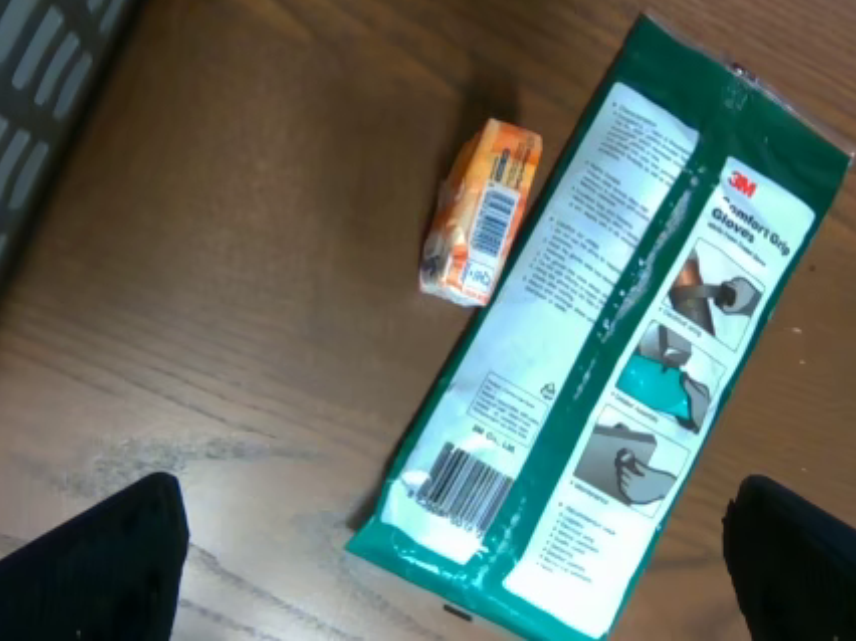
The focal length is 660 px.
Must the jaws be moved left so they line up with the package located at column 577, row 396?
no
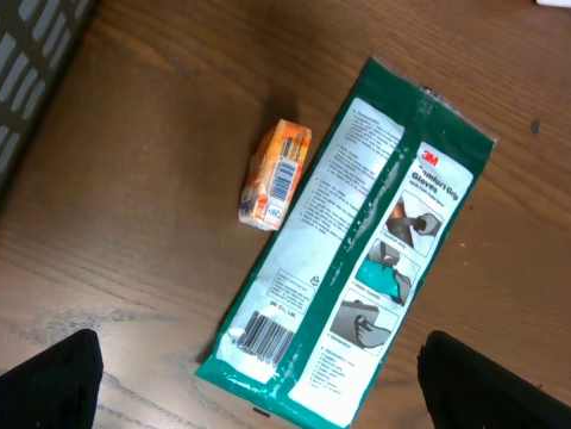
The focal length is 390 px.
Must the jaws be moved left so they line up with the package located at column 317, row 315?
no
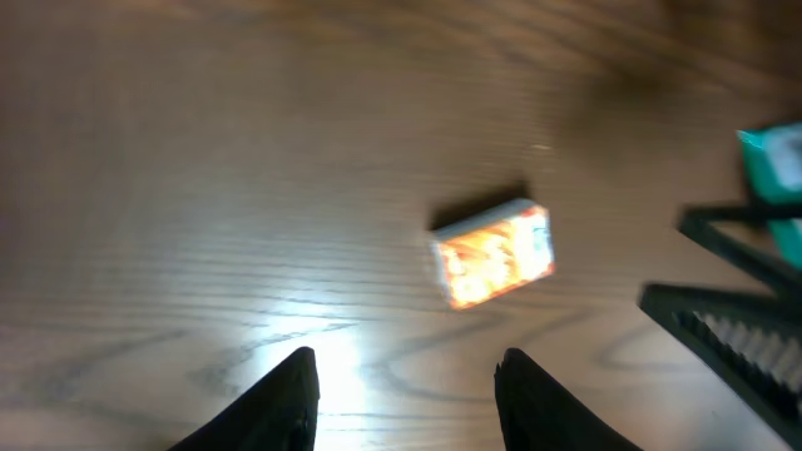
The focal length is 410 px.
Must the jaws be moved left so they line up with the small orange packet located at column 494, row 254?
no
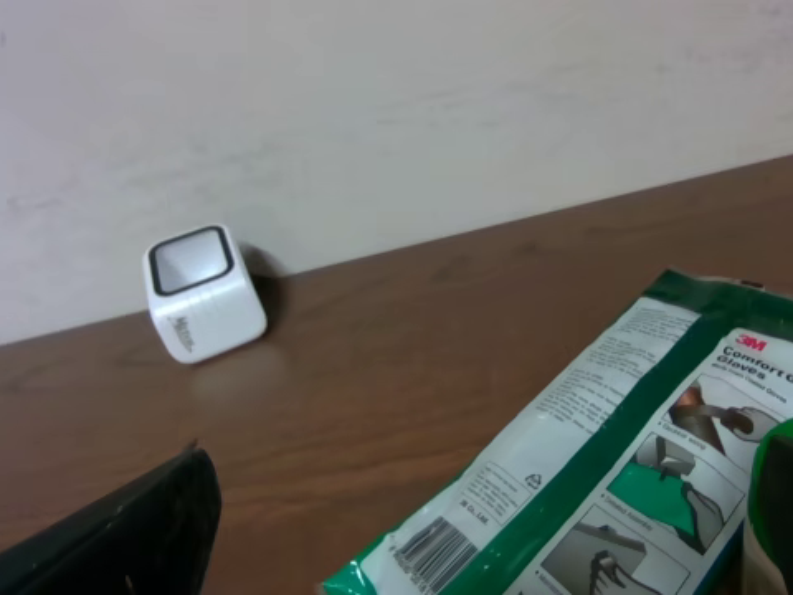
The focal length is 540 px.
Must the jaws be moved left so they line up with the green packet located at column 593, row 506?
no
